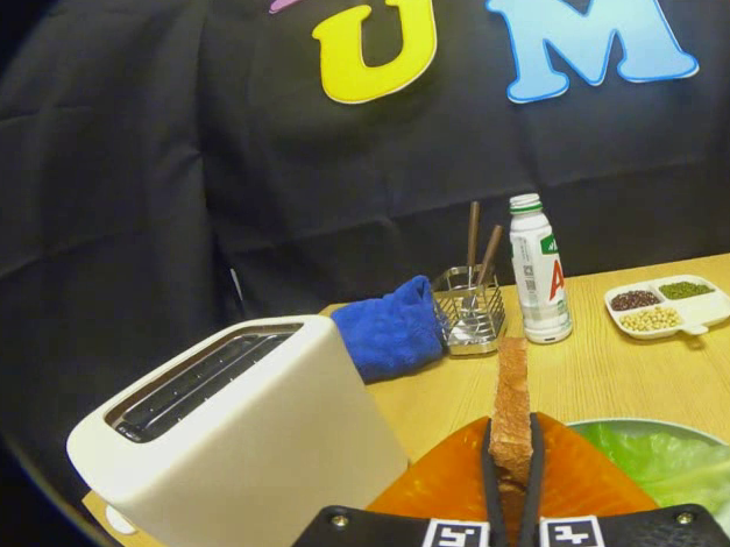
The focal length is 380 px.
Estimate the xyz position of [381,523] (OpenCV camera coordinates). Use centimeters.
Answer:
(-0.3, 6.2, 6.8)

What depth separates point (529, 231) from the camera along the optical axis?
15.82 inches

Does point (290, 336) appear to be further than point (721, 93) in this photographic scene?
No

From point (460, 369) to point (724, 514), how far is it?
0.346 m

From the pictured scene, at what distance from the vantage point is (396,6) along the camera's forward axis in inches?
25.12

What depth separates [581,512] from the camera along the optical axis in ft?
0.204

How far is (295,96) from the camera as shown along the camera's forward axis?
31.52 inches

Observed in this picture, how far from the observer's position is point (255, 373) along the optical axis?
0.608 ft

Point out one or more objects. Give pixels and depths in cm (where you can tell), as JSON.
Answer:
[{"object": "white divided dish", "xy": [671, 306], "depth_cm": 36.6}, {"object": "little wire holder", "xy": [470, 312]}, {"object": "blue towel", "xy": [391, 329], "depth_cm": 47.0}, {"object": "white bottle", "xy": [539, 270], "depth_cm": 40.5}]

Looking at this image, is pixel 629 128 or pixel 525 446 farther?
pixel 629 128

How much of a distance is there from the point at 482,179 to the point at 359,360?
1.418 feet

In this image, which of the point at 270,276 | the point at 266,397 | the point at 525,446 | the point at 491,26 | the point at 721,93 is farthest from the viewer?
the point at 270,276

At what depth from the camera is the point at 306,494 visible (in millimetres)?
170

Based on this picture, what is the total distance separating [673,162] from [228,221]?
104.4cm

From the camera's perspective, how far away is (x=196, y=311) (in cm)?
101.8

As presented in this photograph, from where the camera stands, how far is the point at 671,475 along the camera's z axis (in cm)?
14.8

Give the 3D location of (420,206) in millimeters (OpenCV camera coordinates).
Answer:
(104, -148, 727)

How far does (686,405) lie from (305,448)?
0.307 m
